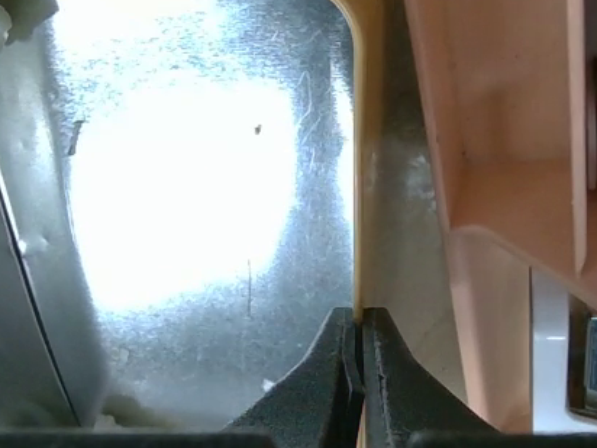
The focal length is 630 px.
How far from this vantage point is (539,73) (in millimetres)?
145

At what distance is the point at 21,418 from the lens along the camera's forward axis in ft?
0.672

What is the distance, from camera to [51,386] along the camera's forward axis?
213 mm

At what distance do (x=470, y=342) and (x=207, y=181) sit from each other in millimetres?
84

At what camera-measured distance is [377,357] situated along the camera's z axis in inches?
4.16

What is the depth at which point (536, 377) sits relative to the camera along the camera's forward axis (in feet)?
0.473

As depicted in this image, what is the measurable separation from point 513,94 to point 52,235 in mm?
139

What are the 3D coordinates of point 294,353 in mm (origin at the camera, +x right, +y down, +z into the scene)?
(-1, 41, 199)

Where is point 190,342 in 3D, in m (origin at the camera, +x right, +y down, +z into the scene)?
(-0.035, 0.039, 0.209)

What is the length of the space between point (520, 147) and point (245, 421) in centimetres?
10.8

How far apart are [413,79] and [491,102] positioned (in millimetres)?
24

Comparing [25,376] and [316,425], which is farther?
[25,376]

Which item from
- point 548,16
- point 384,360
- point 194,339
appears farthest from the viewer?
point 194,339

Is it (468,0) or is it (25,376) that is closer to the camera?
(468,0)

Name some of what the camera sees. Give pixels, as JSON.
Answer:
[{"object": "yellow tin tray", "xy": [357, 115]}]

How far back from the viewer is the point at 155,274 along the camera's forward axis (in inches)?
7.88

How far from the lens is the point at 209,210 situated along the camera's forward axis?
18.5 cm

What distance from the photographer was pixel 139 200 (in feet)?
0.618
